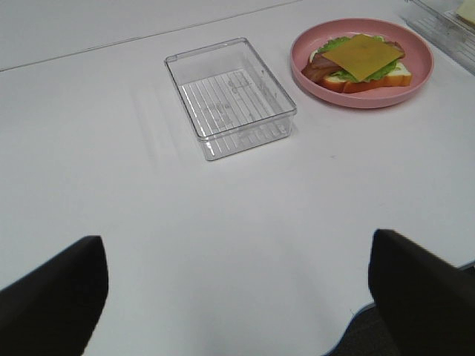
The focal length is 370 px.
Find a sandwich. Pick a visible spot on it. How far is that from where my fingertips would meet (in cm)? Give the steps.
Where the fingertips would meet: at (235, 257), depth ≈ 12.1 cm
Sandwich: at (361, 62), depth ≈ 53.6 cm
Forward = object depth - fingertip depth = 53.6 - 12.1 = 41.5 cm
Right of the fingertips ≈ 18.3 cm
Down from the fingertips ≈ -17.6 cm
Total distance = √(forward² + right² + down²) = √(41.5² + 18.3² + (-17.6)²) = 48.7 cm
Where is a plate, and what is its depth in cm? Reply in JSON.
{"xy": [418, 59], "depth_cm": 56.2}
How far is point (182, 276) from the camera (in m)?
0.374
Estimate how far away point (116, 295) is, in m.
0.365
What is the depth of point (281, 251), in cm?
38.7
